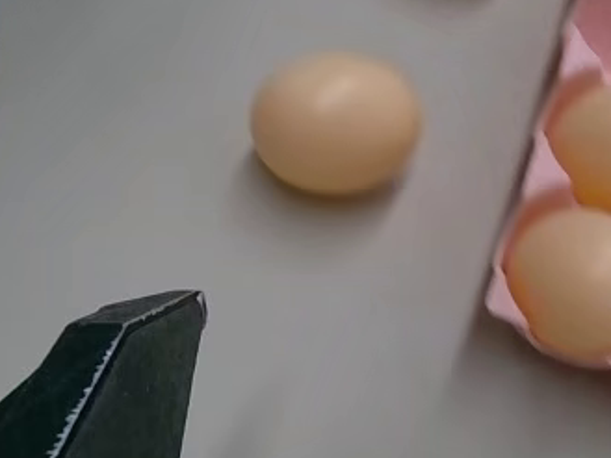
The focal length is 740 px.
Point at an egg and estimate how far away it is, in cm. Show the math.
Pixel: (337, 115)
Edges: (251, 123), (420, 123)
Apparent size = 420 - 251 = 169 px
Real size ≈ 4.7 cm
Distance from the camera = focal length * real size / apparent size = 740 * 4.7 / 169 = 20.6 cm
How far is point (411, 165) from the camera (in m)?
0.23
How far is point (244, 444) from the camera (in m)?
0.18
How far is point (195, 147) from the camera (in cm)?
21.4
